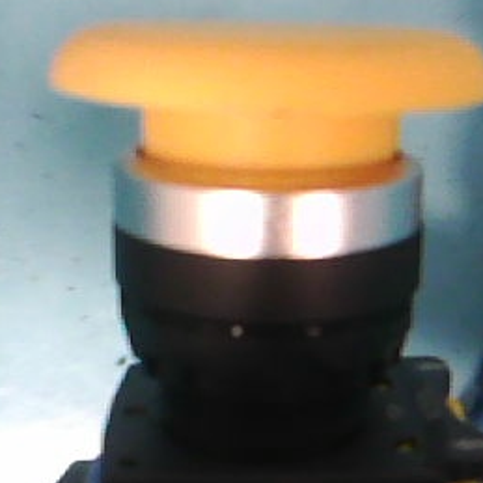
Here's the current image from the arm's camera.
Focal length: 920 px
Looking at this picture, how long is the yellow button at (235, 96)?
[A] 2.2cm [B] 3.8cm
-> [B] 3.8cm
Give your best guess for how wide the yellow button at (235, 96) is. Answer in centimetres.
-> 1.2cm
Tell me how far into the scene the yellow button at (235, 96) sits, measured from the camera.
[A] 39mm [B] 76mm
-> [B] 76mm
